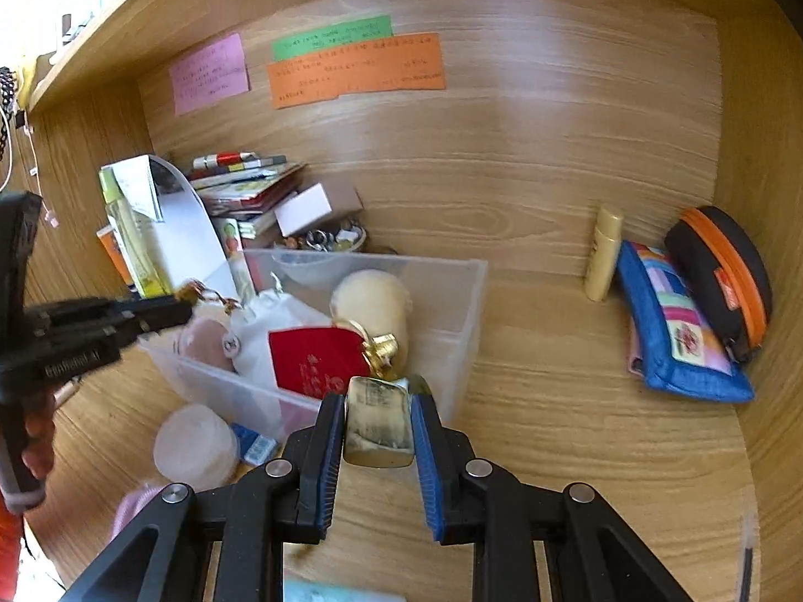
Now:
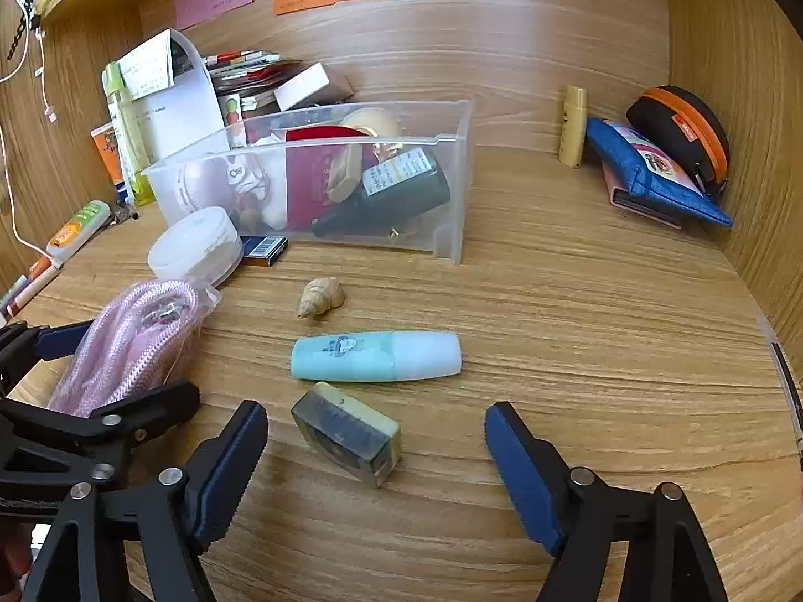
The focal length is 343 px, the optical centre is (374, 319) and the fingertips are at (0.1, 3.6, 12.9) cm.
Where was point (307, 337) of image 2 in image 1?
[291, 578]
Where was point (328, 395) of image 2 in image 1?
out of view
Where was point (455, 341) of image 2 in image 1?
out of view
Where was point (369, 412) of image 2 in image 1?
out of view
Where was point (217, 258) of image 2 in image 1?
[213, 472]
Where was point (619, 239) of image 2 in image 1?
[619, 440]
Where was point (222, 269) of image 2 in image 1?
[219, 477]
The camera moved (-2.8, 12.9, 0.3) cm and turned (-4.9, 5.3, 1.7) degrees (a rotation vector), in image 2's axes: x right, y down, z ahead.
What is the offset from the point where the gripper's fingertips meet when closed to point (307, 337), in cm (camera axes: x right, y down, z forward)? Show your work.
In image 1: (291, 578)
Lens distortion: too large to triangulate
Depth ≈ 15.3 cm
Right of the camera = (x - centre x) * depth / focal length = (307 - 374) * 15.3 / 343 = -3.0 cm
Down from the camera = (y - centre y) * depth / focal length = (337 - 319) * 15.3 / 343 = 0.8 cm
Offset = (right, down, depth) - fingertips = (-3.0, 0.8, 15.3) - (0.1, 3.6, 12.9) = (-3.1, -2.8, 2.4) cm
Between the fingers? no
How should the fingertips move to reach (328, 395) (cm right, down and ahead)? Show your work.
In image 1: out of view, so can't triangulate
Depth ≈ 11.1 cm
Right of the camera = (x - centre x) * depth / focal length = (328 - 374) * 11.1 / 343 = -1.5 cm
Down from the camera = (y - centre y) * depth / focal length = (395 - 319) * 11.1 / 343 = 2.5 cm
Offset = (right, down, depth) - fingertips = (-1.5, 2.5, 11.1) - (0.1, 3.6, 12.9) = (-1.6, -1.1, -1.8) cm
Between the fingers? maybe
